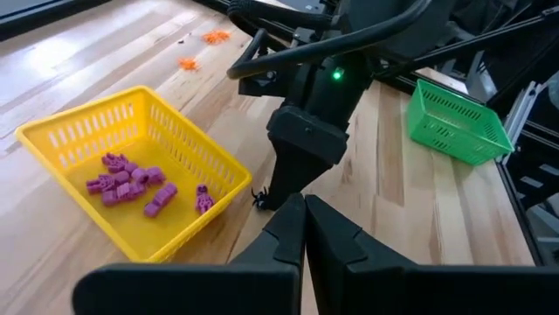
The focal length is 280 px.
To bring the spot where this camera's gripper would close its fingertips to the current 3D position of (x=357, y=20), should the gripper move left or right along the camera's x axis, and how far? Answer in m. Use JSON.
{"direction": "right", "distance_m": 0.035}

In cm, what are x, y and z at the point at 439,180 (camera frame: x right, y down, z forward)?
(23.4, 3.1, 41.5)

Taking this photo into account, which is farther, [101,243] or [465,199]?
[465,199]

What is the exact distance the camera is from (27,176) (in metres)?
0.246

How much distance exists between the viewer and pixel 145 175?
25.5 cm

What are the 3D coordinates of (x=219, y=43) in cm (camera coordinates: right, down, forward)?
(-10.6, -20.1, 48.7)

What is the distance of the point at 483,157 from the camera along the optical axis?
1.462 feet

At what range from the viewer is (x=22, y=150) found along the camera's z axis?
26.0 cm

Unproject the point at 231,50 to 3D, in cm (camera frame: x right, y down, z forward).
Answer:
(-8.5, -18.7, 48.4)

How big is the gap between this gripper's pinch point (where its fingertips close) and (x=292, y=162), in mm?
129

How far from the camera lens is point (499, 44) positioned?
0.472 metres

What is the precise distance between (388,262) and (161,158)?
0.916 ft

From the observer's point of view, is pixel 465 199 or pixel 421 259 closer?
pixel 421 259

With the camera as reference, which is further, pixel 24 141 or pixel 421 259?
pixel 421 259

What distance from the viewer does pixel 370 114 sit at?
479mm

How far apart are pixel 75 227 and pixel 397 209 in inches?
13.27

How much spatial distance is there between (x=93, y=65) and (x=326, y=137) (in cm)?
33.8

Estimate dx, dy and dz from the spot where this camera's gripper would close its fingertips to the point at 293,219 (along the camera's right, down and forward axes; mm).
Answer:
(-7, -2, -29)

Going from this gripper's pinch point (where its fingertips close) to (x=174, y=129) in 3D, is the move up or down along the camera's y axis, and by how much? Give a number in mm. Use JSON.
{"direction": "up", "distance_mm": 49}

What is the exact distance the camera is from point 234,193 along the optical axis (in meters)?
0.233

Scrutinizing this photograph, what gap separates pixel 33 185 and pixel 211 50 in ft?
1.040

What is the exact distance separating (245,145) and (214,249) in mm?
138

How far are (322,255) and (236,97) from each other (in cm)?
35.4

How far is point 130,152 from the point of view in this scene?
0.289 m

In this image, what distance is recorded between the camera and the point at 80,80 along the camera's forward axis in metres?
0.339

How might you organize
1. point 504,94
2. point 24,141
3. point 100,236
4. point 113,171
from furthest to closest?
point 504,94 → point 113,171 → point 100,236 → point 24,141

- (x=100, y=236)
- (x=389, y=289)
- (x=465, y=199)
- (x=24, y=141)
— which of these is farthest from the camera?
(x=465, y=199)
